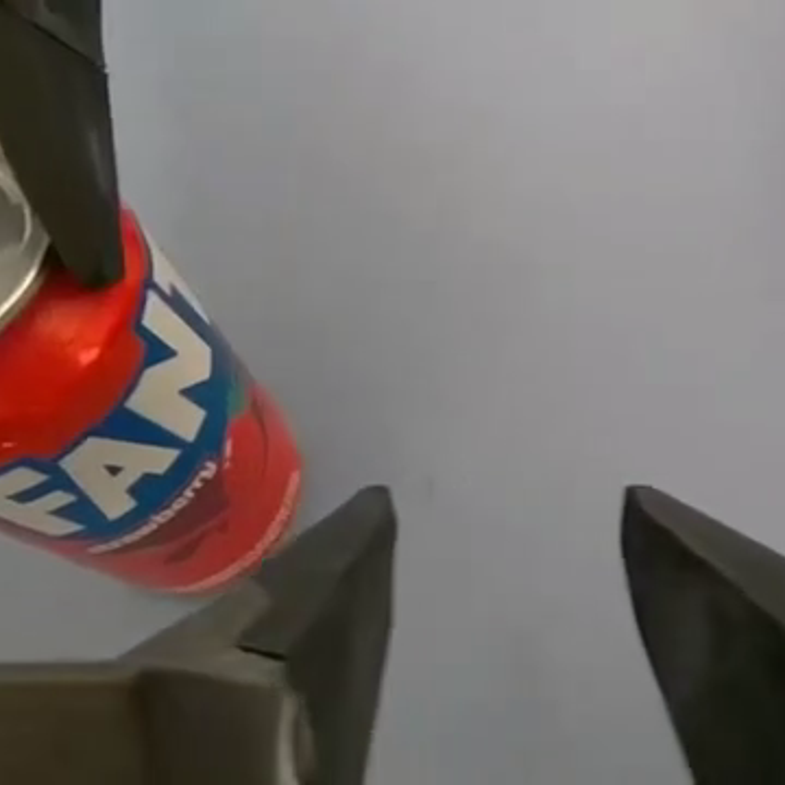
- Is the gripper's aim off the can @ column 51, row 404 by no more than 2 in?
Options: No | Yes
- No
